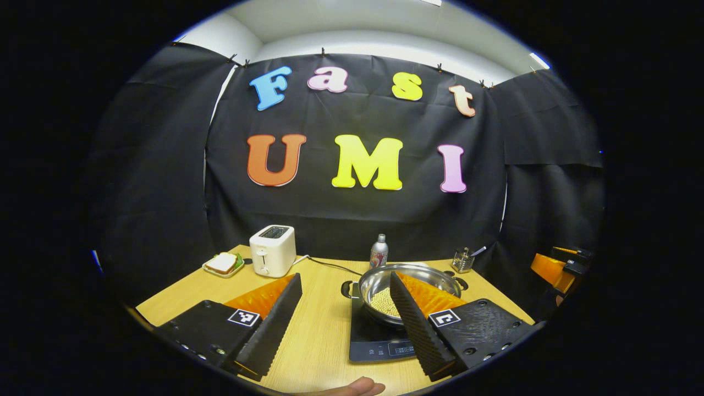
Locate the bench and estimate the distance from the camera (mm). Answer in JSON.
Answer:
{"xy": [319, 330], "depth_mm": 304}

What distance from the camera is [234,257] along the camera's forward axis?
1.749 feet

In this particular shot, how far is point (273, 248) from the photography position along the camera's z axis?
50.4cm

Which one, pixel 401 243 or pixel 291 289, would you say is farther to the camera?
pixel 401 243

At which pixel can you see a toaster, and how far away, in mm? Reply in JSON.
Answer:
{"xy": [273, 250], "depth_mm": 504}

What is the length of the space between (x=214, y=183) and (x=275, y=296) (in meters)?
0.953

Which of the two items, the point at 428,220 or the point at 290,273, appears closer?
the point at 290,273

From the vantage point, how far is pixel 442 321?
0.187 feet

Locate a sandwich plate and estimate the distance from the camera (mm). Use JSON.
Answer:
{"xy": [223, 265], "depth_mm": 465}

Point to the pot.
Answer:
(383, 301)

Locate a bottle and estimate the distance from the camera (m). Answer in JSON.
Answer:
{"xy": [378, 251], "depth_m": 0.568}

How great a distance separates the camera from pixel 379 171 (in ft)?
2.772

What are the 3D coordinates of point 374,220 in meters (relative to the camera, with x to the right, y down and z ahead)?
(0.116, 0.104, 0.840)

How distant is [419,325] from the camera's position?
0.212 feet

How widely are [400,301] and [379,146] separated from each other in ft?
2.758

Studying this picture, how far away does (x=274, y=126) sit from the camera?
30.18 inches

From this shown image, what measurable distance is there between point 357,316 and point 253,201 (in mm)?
743

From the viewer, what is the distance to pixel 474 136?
0.755 metres

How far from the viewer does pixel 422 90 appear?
80.9 centimetres

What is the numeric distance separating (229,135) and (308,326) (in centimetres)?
102.4

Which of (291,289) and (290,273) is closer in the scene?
(291,289)

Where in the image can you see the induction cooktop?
[379,335]

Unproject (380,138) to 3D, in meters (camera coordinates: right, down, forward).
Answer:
(0.155, -0.369, 0.845)
